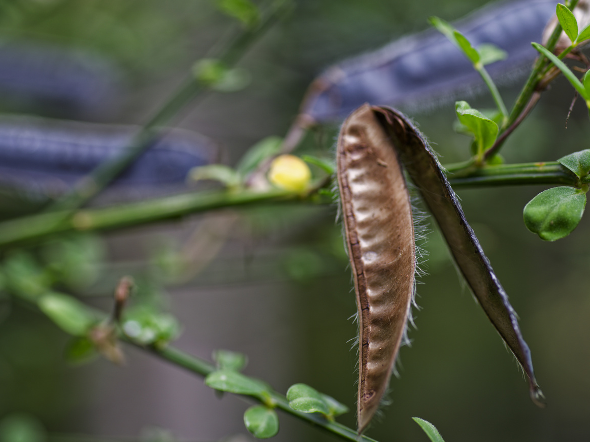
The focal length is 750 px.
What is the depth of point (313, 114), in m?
0.153
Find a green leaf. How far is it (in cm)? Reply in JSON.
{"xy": [235, 382], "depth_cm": 10.3}
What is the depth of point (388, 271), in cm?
9.0
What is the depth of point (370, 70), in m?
0.151
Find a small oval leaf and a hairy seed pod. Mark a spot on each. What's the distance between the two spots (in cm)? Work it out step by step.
Small oval leaf: at (554, 212), depth ~ 9.0 cm
Hairy seed pod: at (376, 248), depth ~ 9.1 cm
Offset across the image ~ 2.2 cm
Depth offset = 9.1 - 9.0 = 0.1 cm
Straight-line distance = sqrt(offset across the image**2 + depth offset**2) = sqrt(2.2**2 + 0.1**2) = 2.2 cm
